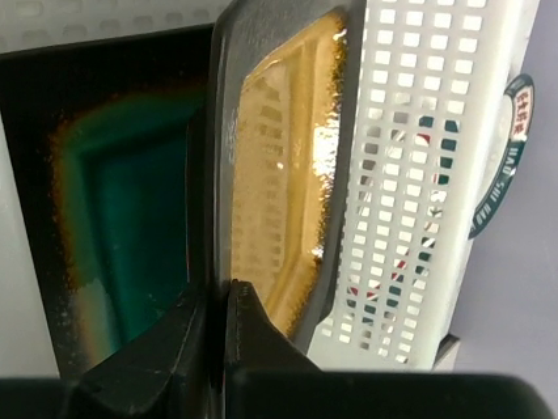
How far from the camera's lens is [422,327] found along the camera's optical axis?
333 mm

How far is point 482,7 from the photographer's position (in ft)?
0.839

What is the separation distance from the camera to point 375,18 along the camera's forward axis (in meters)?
0.277

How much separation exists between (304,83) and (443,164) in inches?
3.75

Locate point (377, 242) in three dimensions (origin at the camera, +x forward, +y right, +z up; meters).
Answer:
(0.328, 0.062, -0.021)

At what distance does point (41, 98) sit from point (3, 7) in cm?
3.3

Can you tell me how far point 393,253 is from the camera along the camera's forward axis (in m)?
0.325

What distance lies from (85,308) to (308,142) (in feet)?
0.461

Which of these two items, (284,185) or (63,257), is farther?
(284,185)

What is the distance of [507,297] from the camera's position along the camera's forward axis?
0.796 metres

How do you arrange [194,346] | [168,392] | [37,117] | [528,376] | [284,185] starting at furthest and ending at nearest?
1. [528,376]
2. [284,185]
3. [37,117]
4. [194,346]
5. [168,392]

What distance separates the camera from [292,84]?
242 mm

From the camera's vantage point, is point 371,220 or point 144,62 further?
point 371,220

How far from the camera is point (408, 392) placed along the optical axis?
34 mm

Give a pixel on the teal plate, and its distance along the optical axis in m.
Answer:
[125, 228], 0.203 m

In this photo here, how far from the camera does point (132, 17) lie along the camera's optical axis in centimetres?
19.9

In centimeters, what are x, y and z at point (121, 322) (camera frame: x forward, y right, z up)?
(21.5, -6.8, -4.9)

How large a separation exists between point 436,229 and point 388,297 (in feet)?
0.197
